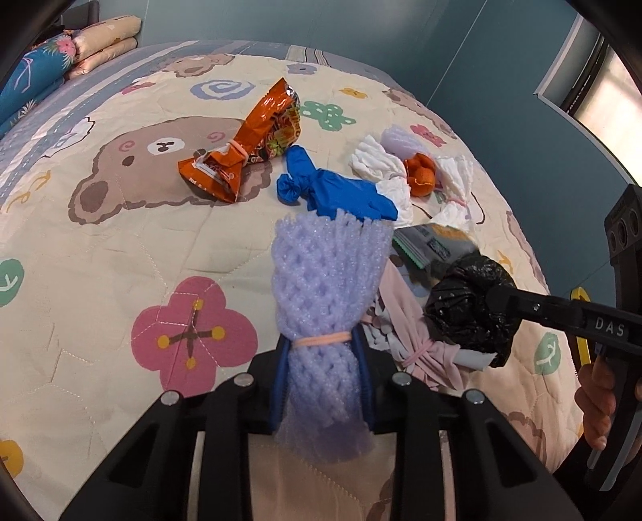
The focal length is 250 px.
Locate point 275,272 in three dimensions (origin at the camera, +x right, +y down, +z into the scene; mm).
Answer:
(-22, 0, 116)

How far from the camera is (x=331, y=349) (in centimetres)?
9.6

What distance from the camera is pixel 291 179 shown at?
0.22 metres

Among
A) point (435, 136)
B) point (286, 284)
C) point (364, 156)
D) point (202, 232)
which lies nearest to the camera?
point (286, 284)

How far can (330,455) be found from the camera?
3.21 inches

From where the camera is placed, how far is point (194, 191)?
202 mm

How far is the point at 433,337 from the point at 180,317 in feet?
0.56

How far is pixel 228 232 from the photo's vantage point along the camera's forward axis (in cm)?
18.5

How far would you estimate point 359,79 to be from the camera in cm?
48.1

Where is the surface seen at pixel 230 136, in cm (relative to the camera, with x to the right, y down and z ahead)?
(-10.8, -16.3, 24.9)

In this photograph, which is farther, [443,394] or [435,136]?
[435,136]

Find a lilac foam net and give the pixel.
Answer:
(327, 289)

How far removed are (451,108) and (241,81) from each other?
4.356 ft

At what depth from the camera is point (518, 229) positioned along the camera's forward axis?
0.34 metres

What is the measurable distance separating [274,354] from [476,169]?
53.7cm

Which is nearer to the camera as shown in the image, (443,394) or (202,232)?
(443,394)

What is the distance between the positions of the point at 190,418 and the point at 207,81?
0.51 m

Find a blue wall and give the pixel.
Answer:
(502, 60)

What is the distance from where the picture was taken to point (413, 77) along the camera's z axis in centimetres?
115.7
